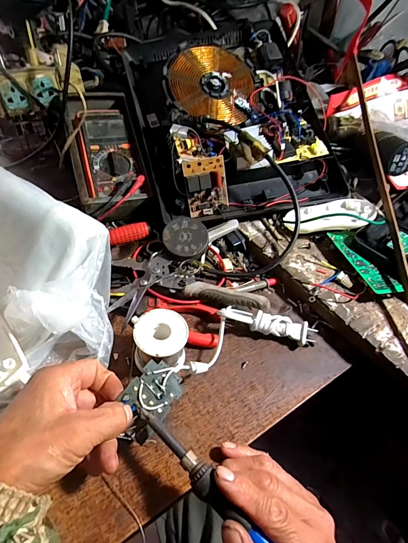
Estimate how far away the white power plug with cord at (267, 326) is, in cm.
36.6
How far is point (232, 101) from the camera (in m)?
0.455
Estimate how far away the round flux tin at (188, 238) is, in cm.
41.0
